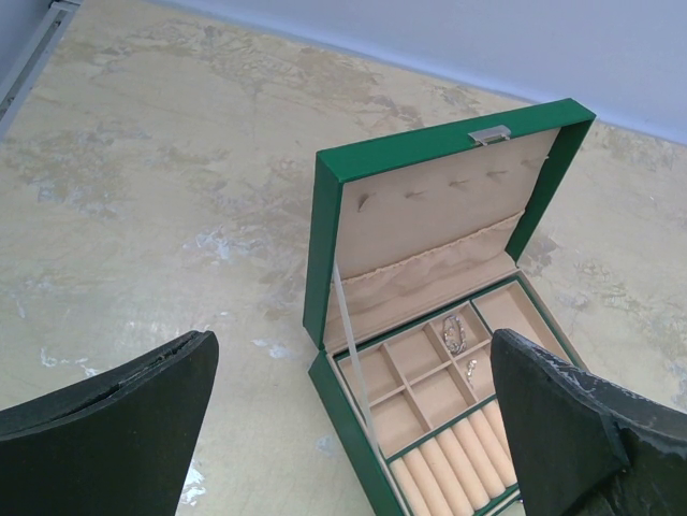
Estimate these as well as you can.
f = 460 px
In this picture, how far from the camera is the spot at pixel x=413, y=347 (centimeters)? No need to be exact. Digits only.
41
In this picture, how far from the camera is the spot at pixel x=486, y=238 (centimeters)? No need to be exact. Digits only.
42
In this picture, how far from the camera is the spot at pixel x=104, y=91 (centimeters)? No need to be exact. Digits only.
52
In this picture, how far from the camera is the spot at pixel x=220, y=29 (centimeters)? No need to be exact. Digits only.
62
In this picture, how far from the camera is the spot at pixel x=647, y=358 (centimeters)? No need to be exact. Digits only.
51
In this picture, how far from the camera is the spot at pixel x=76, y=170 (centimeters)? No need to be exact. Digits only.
47
